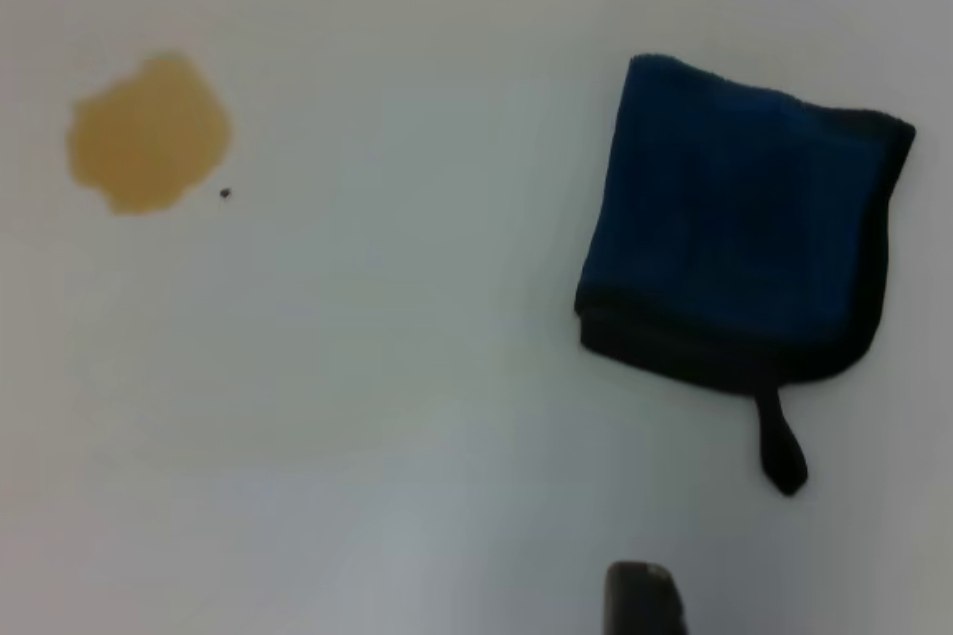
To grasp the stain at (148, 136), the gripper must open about 0.064 meters.
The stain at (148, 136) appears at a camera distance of 0.408 meters.
